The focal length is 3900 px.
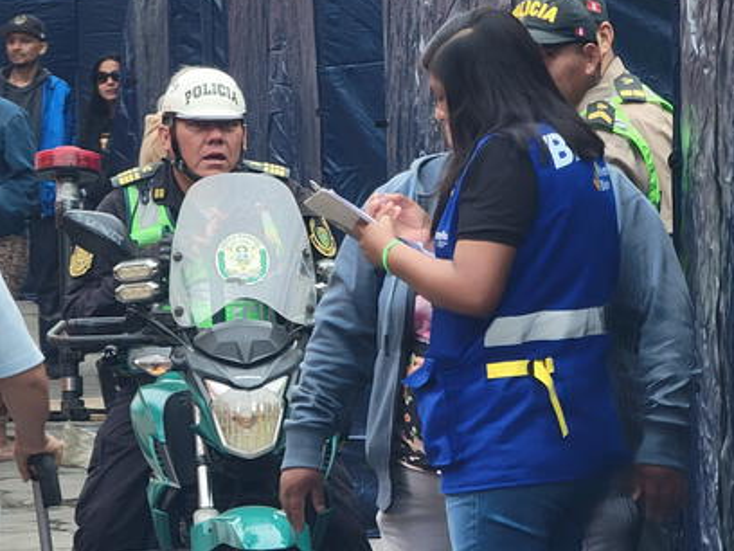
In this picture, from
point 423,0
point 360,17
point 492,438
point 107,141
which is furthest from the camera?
point 107,141

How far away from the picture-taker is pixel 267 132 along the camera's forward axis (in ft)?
70.7

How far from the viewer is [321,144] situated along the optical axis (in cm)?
1772

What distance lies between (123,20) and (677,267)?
102 feet

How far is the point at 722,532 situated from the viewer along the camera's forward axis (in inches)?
330

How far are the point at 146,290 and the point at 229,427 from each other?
1.73 ft

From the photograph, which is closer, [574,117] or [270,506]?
[574,117]

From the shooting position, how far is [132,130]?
32338 mm

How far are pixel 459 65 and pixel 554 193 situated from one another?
0.31 m

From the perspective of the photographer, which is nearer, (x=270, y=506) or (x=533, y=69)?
(x=533, y=69)

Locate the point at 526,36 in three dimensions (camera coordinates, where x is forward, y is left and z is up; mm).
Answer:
(6909, -282, 422)

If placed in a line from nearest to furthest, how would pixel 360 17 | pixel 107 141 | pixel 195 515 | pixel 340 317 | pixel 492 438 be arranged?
pixel 492 438 < pixel 340 317 < pixel 195 515 < pixel 360 17 < pixel 107 141

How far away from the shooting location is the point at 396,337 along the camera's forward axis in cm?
731

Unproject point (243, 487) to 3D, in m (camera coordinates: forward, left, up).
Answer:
(9.50, 0.30, -0.51)

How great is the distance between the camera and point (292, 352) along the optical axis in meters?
9.48

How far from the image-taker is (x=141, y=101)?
3119 cm

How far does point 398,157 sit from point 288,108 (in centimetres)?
424

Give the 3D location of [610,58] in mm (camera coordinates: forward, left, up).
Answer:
(9334, -583, 518)

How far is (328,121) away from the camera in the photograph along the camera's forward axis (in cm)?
1758

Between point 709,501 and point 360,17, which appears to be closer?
point 709,501

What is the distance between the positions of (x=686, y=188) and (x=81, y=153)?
6.48 feet

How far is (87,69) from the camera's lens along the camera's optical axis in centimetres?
3788

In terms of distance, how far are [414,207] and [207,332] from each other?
2.28 m
